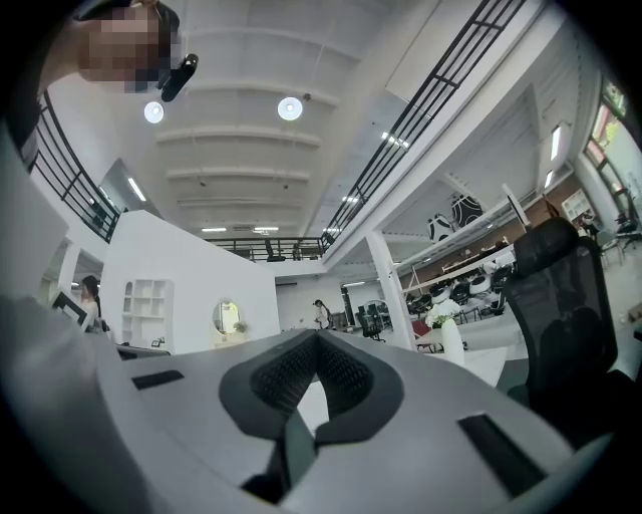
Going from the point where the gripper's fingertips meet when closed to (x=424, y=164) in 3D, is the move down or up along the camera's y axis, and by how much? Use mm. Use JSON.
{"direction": "up", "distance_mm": 1274}

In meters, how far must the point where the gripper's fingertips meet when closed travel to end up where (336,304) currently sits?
6.140

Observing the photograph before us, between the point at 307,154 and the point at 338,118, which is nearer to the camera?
the point at 338,118

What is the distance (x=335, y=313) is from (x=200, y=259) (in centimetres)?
491.1

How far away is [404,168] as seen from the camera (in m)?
1.813

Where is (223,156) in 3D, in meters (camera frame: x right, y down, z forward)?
(-3.431, -3.590, 4.315)

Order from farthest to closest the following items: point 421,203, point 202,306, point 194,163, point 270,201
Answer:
point 270,201 → point 194,163 → point 421,203 → point 202,306

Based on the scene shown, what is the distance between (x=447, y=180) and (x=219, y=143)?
6.308 metres

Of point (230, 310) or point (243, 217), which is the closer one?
point (230, 310)

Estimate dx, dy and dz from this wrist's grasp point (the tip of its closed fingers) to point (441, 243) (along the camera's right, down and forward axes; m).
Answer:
(1.582, -0.214, 1.515)

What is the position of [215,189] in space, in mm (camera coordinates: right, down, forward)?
(-4318, -2787, 5289)

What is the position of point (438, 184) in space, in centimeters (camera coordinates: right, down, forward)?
(208.4, -124.8, 207.6)

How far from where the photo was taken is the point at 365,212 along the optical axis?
9.003 feet

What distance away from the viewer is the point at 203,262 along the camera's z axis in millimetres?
2420

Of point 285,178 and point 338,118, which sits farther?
point 285,178

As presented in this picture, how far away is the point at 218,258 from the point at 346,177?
19.456ft

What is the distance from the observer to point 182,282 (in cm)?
214.5

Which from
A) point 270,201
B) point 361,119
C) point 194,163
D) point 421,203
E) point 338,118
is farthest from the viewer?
point 270,201

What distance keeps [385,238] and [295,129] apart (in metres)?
4.582

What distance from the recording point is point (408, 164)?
1.735m

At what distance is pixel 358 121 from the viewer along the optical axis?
2955 mm

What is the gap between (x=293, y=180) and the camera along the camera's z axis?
5907 mm

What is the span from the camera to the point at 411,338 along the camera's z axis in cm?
205.6

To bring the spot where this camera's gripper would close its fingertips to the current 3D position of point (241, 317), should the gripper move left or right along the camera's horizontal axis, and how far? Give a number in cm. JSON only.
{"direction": "left", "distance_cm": 131.5}

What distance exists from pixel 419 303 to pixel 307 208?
5854mm

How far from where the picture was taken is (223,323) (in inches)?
84.45

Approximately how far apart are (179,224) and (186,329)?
712.0 centimetres
